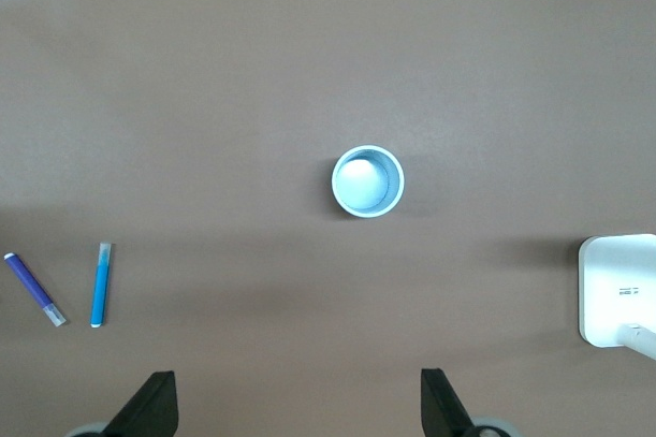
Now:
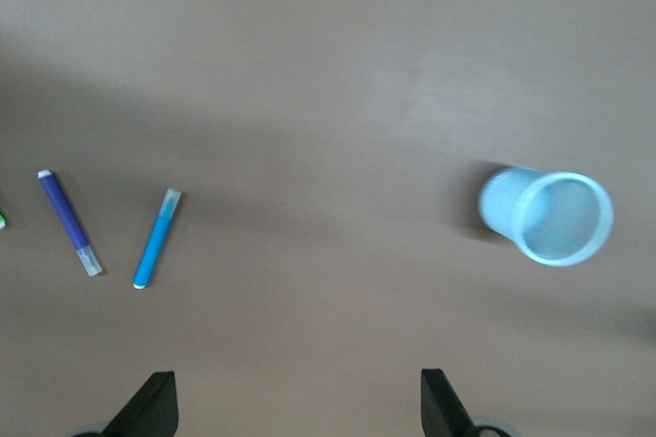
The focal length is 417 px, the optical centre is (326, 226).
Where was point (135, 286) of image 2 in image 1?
[93, 325]
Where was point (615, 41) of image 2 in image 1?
[387, 51]
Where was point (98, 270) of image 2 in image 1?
[62, 320]
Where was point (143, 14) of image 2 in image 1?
[56, 125]
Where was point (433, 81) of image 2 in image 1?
[268, 113]
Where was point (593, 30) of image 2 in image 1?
[368, 48]
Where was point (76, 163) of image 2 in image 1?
[31, 242]
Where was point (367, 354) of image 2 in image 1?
[289, 338]
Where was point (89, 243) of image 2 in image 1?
[52, 301]
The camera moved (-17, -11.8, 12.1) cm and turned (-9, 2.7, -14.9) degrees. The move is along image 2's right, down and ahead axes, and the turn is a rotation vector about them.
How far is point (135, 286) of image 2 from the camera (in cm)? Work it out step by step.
Match in image 1: (93, 325)
Lens distortion: small
Corrected for the turn = (93, 325) rotated by (9, -2.7, 14.9) degrees = (60, 194)
Parallax in y = 194 - 286 = -92 px
Pixels from centre = 194 - 226 = -32 px
Depth = (focal length × move down - pixels from centre × move ahead) / parallax = (417 × (-11.8) - (-32) × 12.1) / (-92) = (-4920.6 - (-387.2)) / (-92) = -4533.4 / (-92) = 49.3 cm
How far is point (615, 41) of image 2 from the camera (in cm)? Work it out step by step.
Match in image 1: (387, 51)
Lens distortion: small
Corrected for the turn = (387, 51) rotated by (9, -2.7, 14.9) degrees = (426, -8)
Parallax in x = 426 - 615 = -189 px
Pixels from centre = 426 - 326 = 100 px
Depth = (focal length × move right - pixels from centre × move ahead) / parallax = (417 × (-17) - 100 × 12.1) / (-189) = (-7089 - 1210) / (-189) = -8299 / (-189) = 43.9 cm
